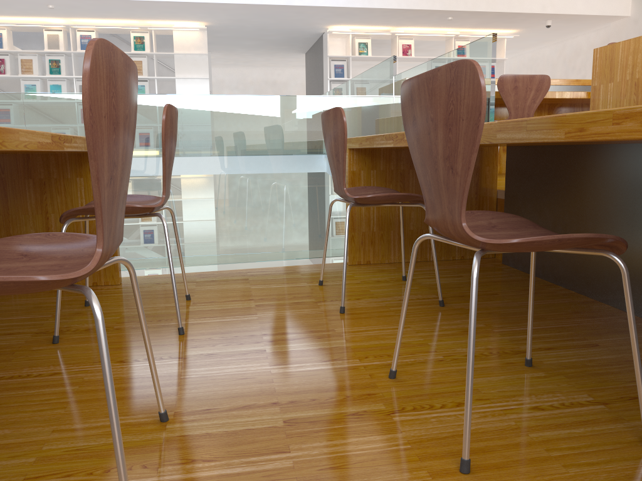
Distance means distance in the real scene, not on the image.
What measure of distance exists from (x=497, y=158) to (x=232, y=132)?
129 cm

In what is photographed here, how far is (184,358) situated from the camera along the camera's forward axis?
1499 millimetres

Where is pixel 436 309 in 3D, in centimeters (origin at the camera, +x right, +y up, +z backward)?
(40, -24, -192)

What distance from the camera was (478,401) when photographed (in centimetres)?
122

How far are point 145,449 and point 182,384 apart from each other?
298mm

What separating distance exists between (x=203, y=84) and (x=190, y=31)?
73 centimetres

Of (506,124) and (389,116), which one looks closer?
(506,124)

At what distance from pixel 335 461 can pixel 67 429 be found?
554mm

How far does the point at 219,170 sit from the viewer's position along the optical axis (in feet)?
8.25

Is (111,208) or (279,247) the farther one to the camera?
(279,247)

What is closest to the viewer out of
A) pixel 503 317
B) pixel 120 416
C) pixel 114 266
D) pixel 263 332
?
pixel 120 416

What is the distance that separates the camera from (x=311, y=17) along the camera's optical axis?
752 centimetres

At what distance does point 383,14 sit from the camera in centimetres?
740

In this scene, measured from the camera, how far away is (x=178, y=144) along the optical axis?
8.04ft

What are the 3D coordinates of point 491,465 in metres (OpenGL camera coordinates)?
(0.30, -0.39, -0.97)

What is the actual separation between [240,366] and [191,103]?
1.41 m

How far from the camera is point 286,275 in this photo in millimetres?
2476

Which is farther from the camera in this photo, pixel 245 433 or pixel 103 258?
pixel 245 433

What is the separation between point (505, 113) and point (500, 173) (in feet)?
1.60

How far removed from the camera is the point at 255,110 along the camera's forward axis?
8.25 ft

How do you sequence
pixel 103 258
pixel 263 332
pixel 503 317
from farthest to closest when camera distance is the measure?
pixel 503 317 → pixel 263 332 → pixel 103 258

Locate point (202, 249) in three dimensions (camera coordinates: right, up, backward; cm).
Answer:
(-54, -4, -255)

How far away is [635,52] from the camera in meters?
2.09
